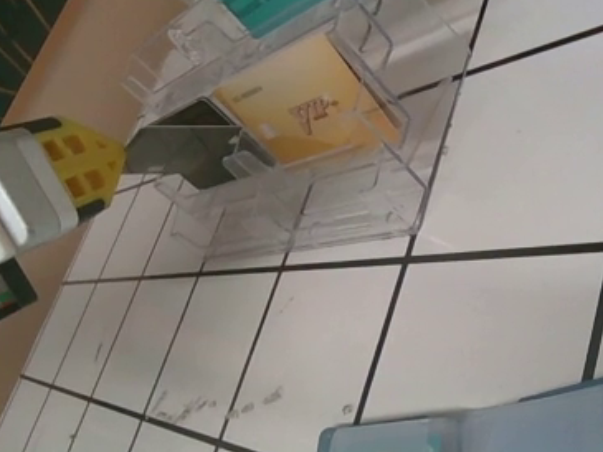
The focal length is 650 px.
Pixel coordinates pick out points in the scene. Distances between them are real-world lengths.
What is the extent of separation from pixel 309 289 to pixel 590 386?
0.590ft

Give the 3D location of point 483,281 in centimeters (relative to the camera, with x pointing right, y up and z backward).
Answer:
(7.0, -2.1, -24.6)

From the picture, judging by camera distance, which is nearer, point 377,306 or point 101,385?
point 377,306

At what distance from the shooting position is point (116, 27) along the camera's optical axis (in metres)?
0.816

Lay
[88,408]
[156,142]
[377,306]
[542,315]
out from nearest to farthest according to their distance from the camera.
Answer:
[542,315], [377,306], [156,142], [88,408]

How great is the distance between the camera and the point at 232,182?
0.381m

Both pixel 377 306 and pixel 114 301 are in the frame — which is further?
pixel 114 301

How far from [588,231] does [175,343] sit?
28.7 centimetres

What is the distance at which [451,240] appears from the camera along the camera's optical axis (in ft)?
0.889

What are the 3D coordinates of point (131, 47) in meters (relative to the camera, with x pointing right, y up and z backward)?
(-0.198, 0.209, -0.821)

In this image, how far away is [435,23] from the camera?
14.34 inches

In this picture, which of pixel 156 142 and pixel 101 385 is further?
pixel 101 385

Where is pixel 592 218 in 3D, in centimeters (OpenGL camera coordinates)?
(10.1, 0.3, -22.0)

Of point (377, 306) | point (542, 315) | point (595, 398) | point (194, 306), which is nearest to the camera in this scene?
point (595, 398)

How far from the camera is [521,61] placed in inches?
11.43

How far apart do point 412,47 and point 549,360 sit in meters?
0.220

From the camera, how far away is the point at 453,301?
9.97 inches

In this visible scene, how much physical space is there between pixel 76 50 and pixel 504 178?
0.645 metres

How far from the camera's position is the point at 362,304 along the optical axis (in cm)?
29.7

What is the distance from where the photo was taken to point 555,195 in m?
0.238

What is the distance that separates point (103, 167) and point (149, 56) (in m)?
0.521

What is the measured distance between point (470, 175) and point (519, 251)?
0.053m

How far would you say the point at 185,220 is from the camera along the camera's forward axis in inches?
20.13
